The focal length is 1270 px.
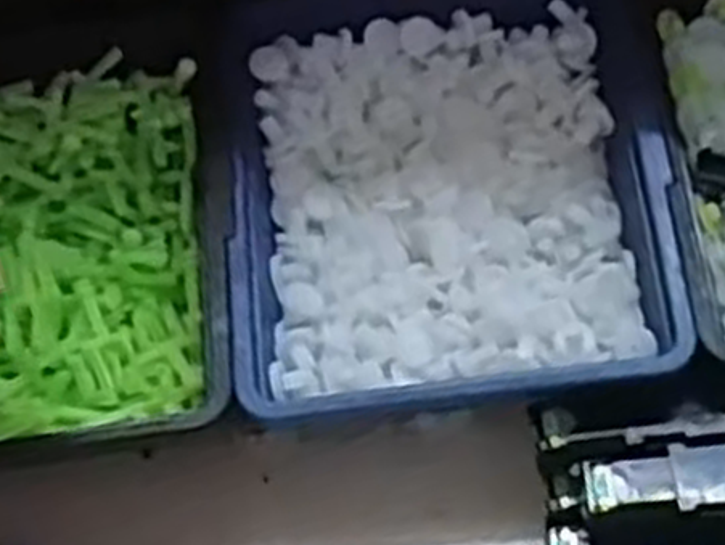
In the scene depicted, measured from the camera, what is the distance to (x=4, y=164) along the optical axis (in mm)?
461

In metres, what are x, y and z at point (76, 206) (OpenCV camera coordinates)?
(-0.101, -0.023, 0.458)

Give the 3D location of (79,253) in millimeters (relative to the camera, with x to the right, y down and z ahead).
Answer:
(-99, -7, 454)

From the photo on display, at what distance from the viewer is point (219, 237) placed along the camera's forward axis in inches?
16.75

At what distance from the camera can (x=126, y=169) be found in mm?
462

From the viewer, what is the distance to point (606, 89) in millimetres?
446

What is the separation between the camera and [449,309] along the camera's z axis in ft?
1.393

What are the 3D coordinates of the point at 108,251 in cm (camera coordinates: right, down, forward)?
(-8.9, -0.7, 45.3)

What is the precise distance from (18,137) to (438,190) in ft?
0.491

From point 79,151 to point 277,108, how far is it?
2.79 inches

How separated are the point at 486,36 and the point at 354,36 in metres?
0.048

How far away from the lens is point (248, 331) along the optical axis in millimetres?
409

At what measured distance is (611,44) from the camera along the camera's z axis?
450mm

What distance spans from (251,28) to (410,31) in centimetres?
5.7

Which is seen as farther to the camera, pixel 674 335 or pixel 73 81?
pixel 73 81

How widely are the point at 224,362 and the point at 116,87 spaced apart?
0.402 ft

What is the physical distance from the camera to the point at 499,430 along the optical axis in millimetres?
444

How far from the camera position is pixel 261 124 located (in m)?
0.455

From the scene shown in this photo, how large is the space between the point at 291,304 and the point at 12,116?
125 millimetres

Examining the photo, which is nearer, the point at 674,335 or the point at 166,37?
the point at 674,335
